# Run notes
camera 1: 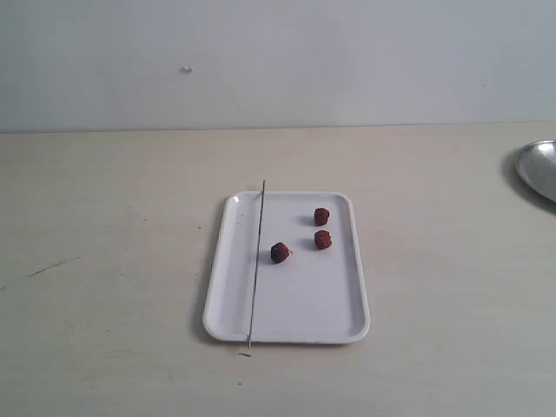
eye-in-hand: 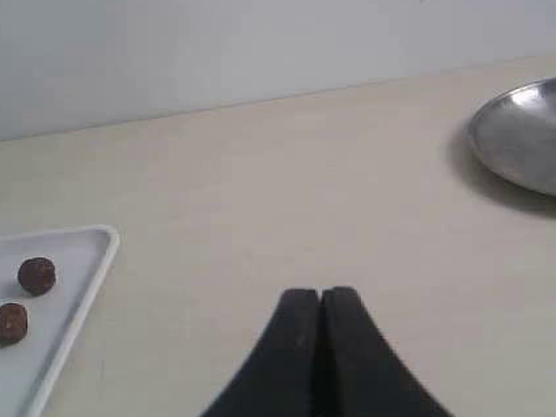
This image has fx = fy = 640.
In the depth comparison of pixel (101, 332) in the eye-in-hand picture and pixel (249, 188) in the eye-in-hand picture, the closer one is pixel (101, 332) in the eye-in-hand picture.
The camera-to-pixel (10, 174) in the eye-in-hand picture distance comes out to 0.620 m.
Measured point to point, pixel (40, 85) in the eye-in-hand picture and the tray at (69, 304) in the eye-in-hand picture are 0.288 m apart.
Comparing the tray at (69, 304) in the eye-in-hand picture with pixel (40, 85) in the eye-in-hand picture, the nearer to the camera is the tray at (69, 304) in the eye-in-hand picture.
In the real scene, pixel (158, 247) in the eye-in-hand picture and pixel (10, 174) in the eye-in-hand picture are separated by 0.220 m, point to point.
